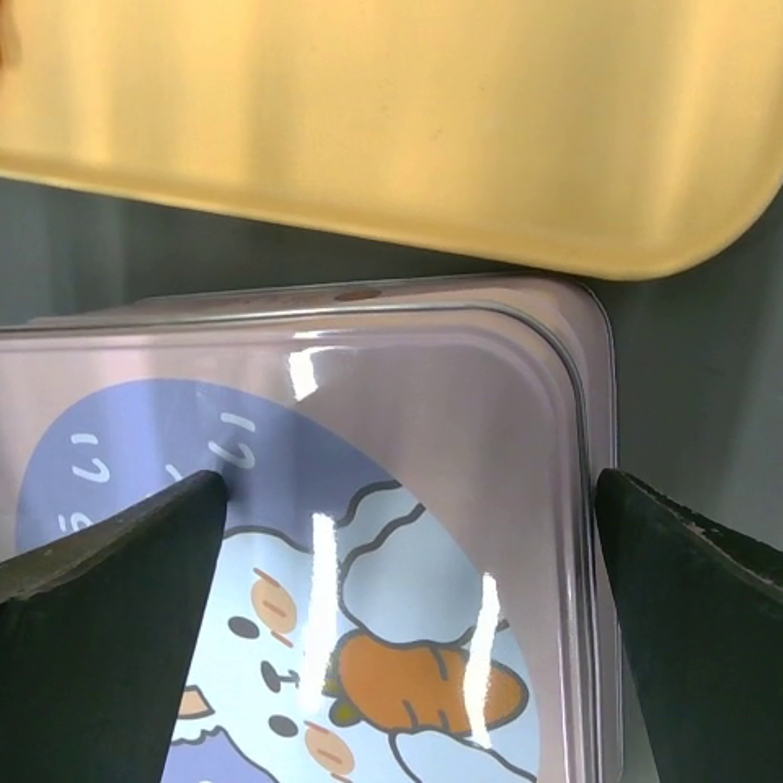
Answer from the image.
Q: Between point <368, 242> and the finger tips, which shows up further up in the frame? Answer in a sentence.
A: Point <368, 242> is further up in the frame.
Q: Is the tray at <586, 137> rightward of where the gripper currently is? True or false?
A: True.
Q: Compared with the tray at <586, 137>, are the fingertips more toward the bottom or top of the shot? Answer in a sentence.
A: The fingertips are closer to the bottom edge than the tray at <586, 137>.
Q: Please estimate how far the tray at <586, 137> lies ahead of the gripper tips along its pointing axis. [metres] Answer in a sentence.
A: Projected onto the approach axis, the distance from the fingertips to the tray at <586, 137> comes to 0.074 metres.
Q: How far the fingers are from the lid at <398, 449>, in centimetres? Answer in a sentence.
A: The straight-line distance between the gripper tips and the lid at <398, 449> is 2.4 centimetres.
